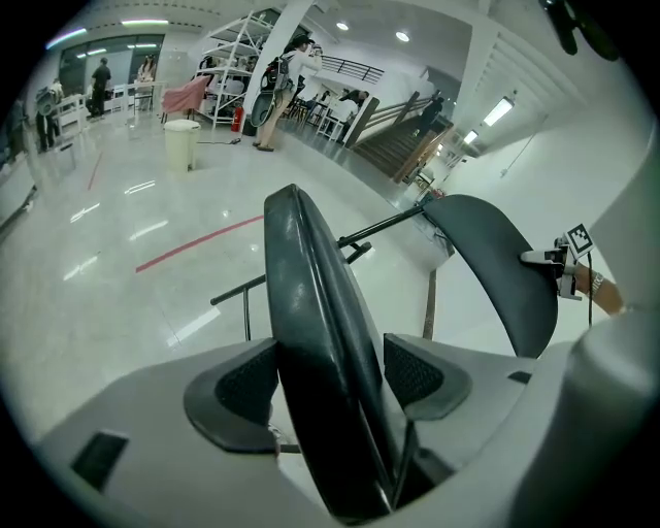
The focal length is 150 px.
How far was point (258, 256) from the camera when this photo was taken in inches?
32.67

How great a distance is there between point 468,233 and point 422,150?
3.328 meters

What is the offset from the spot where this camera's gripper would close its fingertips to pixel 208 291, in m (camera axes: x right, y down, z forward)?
(-0.570, 0.080, 0.489)

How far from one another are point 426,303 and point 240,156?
2.499 m

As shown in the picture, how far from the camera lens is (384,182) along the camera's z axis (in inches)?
91.17

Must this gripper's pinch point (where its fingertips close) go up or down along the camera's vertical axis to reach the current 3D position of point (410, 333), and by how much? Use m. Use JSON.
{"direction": "down", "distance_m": 0.465}

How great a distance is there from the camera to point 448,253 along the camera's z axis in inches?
63.58

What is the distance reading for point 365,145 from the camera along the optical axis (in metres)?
3.236

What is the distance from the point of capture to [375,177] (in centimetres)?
223.4

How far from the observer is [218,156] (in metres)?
1.246

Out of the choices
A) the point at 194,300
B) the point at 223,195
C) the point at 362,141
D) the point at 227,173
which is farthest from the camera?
the point at 362,141

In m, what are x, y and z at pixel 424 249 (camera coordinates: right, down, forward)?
(1.055, -0.152, 1.622)

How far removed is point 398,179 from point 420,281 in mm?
2510

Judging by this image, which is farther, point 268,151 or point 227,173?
point 268,151

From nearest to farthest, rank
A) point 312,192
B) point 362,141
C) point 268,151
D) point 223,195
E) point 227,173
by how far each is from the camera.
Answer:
point 223,195
point 227,173
point 312,192
point 268,151
point 362,141

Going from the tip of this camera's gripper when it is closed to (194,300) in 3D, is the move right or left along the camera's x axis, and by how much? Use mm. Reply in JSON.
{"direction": "left", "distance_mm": 612}

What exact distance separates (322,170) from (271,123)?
36.78 inches

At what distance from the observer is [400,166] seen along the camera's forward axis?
3.124 m

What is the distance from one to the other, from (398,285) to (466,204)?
1041mm

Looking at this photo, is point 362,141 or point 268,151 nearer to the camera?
point 268,151

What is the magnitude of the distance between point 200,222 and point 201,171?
686mm

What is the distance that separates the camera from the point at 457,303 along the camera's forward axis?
978 mm

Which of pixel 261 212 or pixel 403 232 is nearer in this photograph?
pixel 261 212

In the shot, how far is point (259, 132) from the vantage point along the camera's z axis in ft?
5.361

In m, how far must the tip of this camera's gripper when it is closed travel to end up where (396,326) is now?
1.058

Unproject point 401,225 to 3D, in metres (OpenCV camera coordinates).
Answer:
(0.789, -0.419, 1.650)

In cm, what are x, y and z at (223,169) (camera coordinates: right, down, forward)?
(-100.3, -85.9, 114.3)
